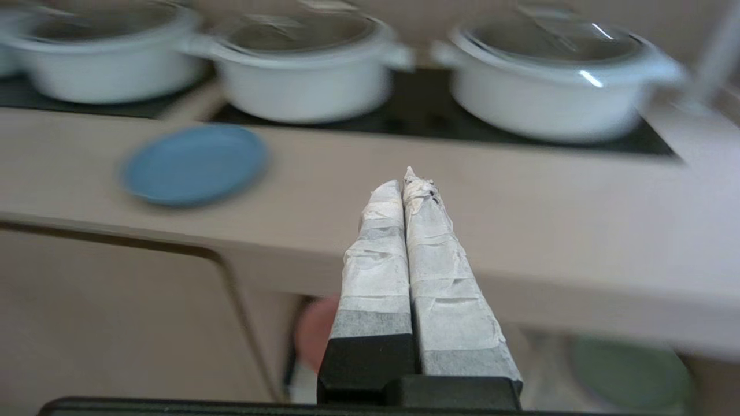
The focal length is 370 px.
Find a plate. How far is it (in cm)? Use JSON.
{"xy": [195, 164], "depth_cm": 57.1}
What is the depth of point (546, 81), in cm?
55.3
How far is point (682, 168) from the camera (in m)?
0.58
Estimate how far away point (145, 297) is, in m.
0.55
